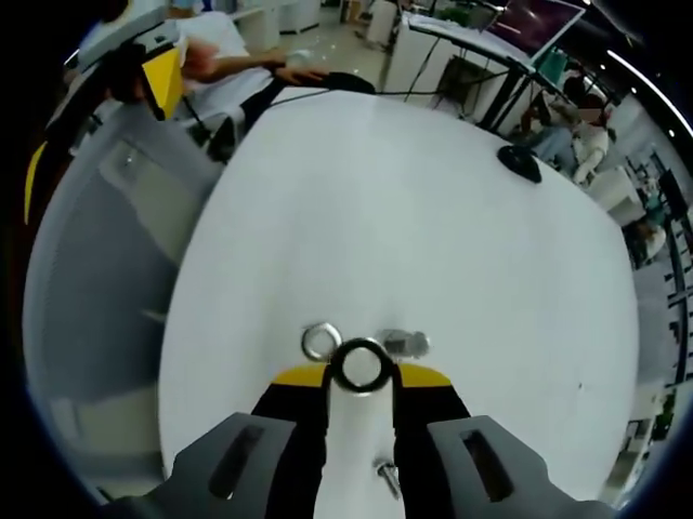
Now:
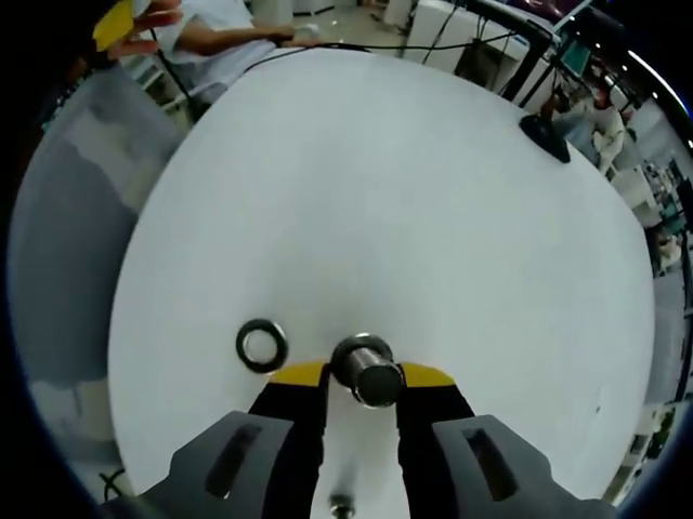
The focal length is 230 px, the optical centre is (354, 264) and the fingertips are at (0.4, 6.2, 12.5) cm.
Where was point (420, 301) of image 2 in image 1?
[417, 312]
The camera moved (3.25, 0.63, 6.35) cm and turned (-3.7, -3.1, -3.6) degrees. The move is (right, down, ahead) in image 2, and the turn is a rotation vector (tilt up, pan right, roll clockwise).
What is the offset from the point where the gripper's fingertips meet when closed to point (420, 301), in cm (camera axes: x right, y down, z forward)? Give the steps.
In image 1: (417, 312)
Lens distortion: too large to triangulate
Depth by eye ≈ 14.3 cm
Right of the camera ≈ 4.3 cm
Down from the camera ≈ 2.4 cm
Offset = (right, down, depth) - fingertips = (4.3, 2.4, 14.3) - (0.4, 6.2, 12.5) = (3.9, -3.8, 1.8) cm
Would the fingertips close on that exact spot? no
